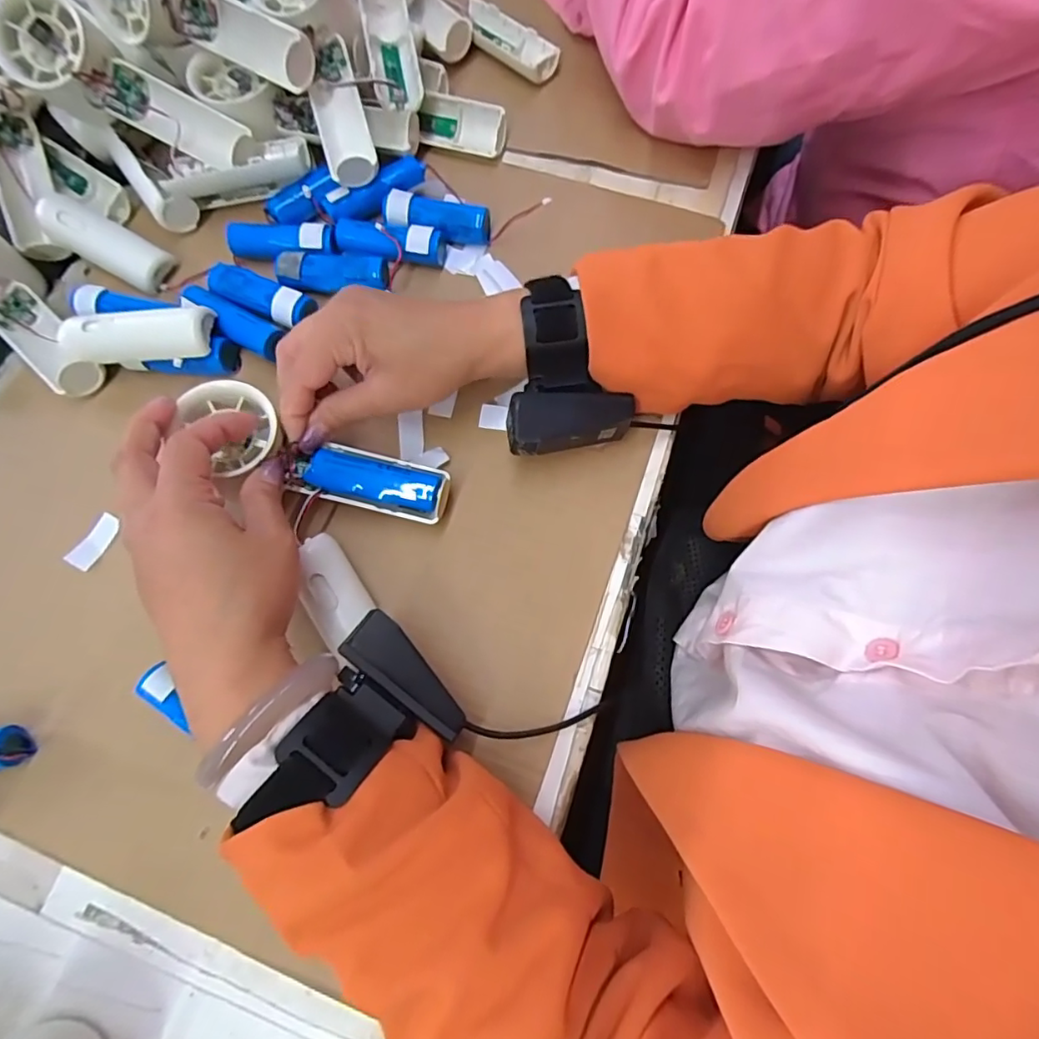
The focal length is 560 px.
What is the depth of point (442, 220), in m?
0.375
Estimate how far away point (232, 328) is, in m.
0.353
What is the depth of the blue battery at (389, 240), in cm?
38.0
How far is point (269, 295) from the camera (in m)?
0.358
